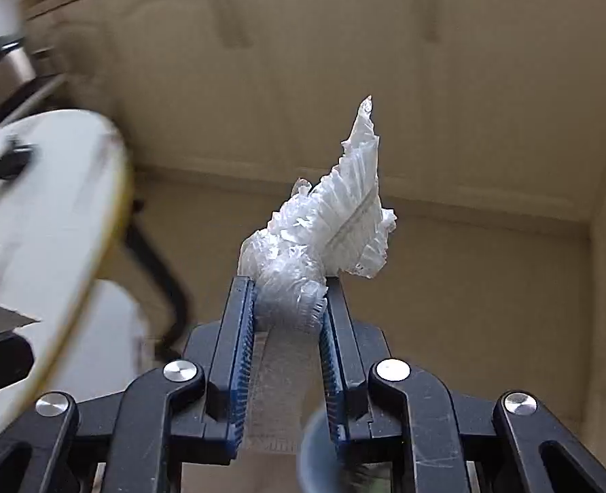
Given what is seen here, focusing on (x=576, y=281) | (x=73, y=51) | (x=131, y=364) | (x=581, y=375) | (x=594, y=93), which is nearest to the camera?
(x=131, y=364)

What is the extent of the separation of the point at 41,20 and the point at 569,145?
1.58 metres

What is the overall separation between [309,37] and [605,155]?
706 mm

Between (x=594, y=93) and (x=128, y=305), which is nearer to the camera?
(x=128, y=305)

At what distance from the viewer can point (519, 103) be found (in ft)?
2.41

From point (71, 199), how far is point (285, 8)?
66.9cm

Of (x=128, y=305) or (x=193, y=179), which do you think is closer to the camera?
(x=128, y=305)

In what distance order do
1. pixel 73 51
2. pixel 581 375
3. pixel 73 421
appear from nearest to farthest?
1. pixel 73 421
2. pixel 581 375
3. pixel 73 51

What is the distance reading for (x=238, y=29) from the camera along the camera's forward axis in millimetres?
856

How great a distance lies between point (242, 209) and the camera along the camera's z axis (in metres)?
1.32

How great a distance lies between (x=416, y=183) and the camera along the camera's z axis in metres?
1.03

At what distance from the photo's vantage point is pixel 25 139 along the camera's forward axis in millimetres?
433

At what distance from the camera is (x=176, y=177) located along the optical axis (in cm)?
146.0

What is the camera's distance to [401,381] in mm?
84

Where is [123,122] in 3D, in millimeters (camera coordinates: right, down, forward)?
(-620, -415, 1307)

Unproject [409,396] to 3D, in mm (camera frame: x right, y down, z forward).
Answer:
(22, 31, 80)

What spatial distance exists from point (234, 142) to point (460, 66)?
2.262 ft

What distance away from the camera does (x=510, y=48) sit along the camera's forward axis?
0.65 metres

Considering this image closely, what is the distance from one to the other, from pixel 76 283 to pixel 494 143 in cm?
85.8

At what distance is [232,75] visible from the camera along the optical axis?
3.196 ft

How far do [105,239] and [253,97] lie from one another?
827 millimetres

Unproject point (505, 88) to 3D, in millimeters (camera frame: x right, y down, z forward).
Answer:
(408, -300, 720)

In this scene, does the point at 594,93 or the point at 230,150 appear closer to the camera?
the point at 594,93
